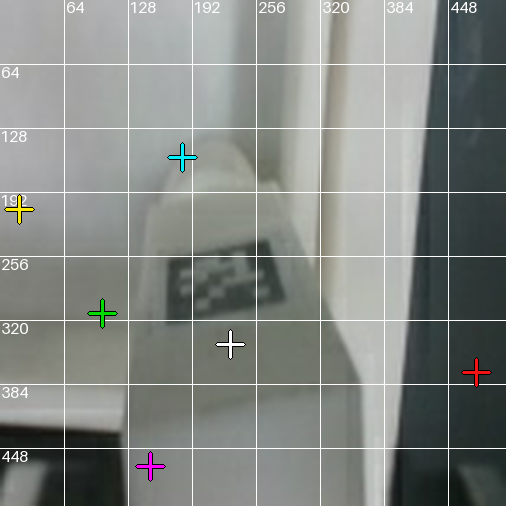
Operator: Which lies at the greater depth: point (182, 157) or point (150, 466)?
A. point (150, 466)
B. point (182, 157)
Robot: B. point (182, 157)
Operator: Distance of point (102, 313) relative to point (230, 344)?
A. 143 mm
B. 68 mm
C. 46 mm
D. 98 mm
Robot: D. 98 mm
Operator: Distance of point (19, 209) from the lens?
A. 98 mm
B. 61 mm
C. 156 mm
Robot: C. 156 mm
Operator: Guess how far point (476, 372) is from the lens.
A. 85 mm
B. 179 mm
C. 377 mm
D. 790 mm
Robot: B. 179 mm
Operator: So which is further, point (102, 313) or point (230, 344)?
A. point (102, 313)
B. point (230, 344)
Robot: A. point (102, 313)
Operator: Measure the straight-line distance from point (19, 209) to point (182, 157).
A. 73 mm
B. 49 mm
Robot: B. 49 mm
